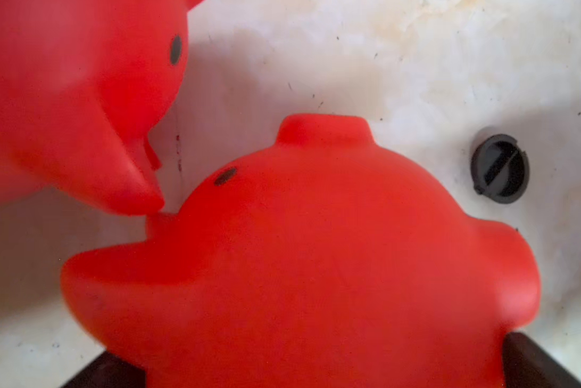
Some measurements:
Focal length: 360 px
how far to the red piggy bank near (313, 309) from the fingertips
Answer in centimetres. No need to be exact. Approximately 3 centimetres.
